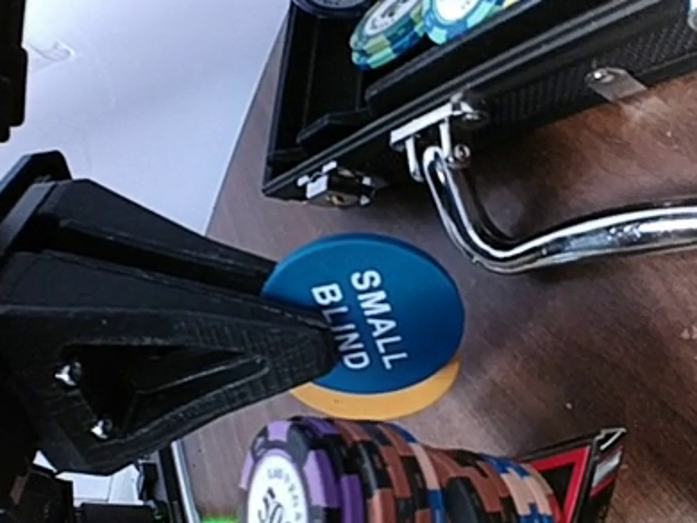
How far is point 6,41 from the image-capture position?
112 millimetres

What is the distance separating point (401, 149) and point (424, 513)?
10.6cm

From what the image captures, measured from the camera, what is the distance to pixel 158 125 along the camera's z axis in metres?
0.45

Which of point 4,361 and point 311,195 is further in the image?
point 311,195

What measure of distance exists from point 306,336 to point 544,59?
0.08 meters

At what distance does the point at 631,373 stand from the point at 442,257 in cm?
7.9

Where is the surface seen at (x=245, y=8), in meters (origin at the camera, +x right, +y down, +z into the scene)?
(-0.078, -0.189, 0.422)

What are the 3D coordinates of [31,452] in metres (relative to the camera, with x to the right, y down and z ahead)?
(-0.084, 0.050, 0.139)

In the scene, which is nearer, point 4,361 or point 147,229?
point 4,361

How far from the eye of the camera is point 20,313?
117mm

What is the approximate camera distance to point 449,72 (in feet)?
0.47

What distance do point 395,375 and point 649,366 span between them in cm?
6.2

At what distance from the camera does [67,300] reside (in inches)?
4.79

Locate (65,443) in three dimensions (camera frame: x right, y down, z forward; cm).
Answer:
(-7.5, 4.7, 14.3)

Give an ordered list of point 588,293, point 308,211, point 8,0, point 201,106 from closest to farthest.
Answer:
1. point 8,0
2. point 588,293
3. point 308,211
4. point 201,106

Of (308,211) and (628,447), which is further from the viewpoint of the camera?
(308,211)

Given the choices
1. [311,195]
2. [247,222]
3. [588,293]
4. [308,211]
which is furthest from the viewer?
[247,222]

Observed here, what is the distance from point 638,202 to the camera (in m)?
0.13

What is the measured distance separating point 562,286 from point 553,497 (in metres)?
0.05

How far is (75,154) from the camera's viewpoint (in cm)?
43.8

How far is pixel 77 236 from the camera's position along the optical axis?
0.14m

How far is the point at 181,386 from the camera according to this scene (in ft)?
0.50

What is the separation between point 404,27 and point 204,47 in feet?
0.97
